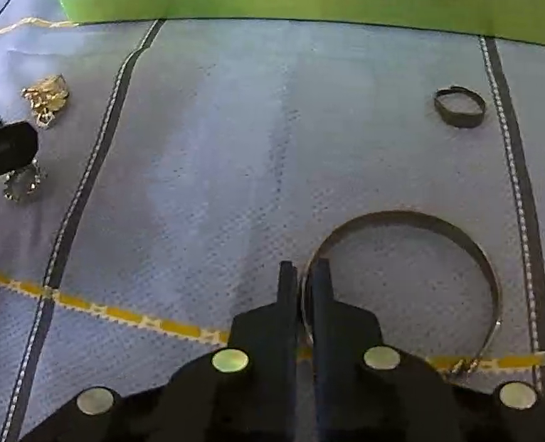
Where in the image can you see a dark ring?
(458, 107)

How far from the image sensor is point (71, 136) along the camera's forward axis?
180mm

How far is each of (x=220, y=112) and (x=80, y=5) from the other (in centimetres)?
12.1

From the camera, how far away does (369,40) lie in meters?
0.181

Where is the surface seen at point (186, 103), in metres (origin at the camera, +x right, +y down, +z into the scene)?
(-0.037, -0.049, 0.178)

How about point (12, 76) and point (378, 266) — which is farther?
point (12, 76)

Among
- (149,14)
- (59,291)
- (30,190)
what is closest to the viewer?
(59,291)

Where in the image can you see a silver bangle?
(412, 227)

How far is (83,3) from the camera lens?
207mm

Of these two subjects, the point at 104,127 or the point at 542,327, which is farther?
the point at 104,127

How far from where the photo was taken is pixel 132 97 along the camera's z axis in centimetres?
18.4

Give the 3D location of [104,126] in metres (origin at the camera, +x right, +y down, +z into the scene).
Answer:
(-0.074, -0.040, 0.179)

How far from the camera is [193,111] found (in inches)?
6.89

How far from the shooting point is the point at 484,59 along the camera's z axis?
16.8 centimetres

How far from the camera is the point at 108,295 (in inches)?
5.62

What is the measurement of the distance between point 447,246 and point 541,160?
0.176ft

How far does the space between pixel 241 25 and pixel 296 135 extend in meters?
0.076

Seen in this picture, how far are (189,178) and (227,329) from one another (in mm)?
59

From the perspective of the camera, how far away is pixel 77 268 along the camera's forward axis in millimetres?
149
